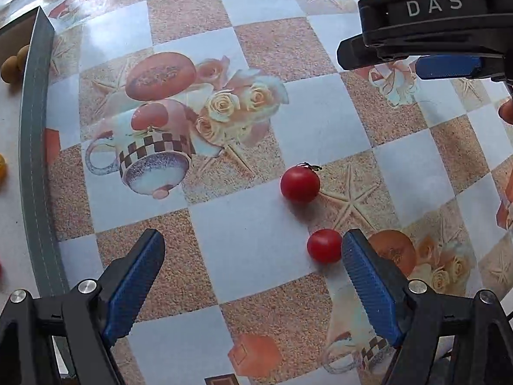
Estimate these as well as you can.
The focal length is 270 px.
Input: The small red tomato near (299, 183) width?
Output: around 0.023 metres
